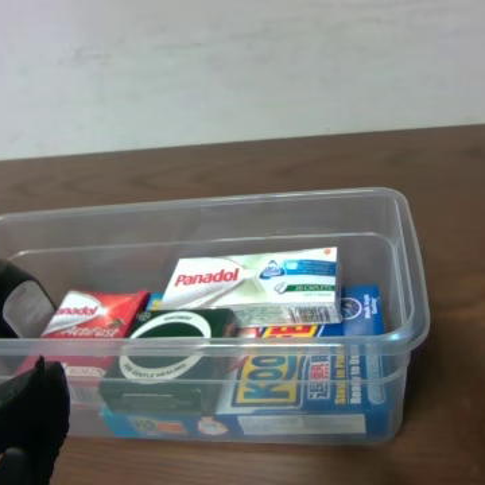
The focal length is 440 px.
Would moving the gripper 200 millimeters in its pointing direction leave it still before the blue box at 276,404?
no
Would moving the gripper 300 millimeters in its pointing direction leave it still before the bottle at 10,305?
no
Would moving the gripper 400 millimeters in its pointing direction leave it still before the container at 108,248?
no
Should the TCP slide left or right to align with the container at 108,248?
left
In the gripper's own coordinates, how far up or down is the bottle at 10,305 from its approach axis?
97 millimeters down
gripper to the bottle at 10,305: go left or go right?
left
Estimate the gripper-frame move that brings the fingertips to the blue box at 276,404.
4 millimeters left, 106 millimeters down, 105 millimeters forward
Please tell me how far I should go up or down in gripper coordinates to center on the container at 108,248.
77 millimeters down
